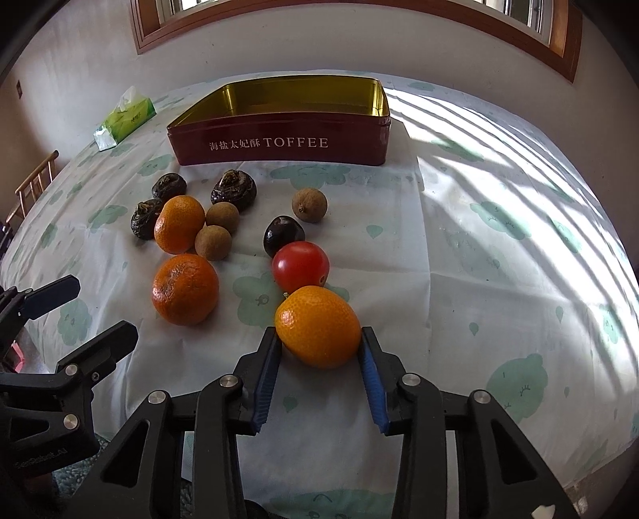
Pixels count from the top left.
| the spot at pixel (350, 141) camera range | 19.7 cm |
| the spot at pixel (172, 305) or the spot at pixel (241, 326) farther away | the spot at pixel (241, 326) |
| the spot at pixel (184, 359)/the spot at pixel (167, 453) closer to camera | the spot at pixel (167, 453) |
| the spot at pixel (309, 427) camera range | 10.3 cm |
| the spot at pixel (114, 272) distance from the spot at pixel (167, 453) | 16.9 cm |
| the spot at pixel (114, 272) z distance from camera | 15.0 cm |
| true distance the spot at pixel (184, 359) to the spot at pixel (350, 141) | 21.1 cm |
